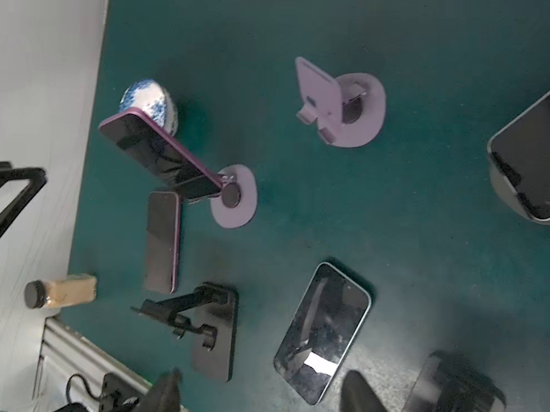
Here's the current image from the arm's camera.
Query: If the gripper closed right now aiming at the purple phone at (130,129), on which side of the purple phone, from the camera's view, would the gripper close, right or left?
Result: right
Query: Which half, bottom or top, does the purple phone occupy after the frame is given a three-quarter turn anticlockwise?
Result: top
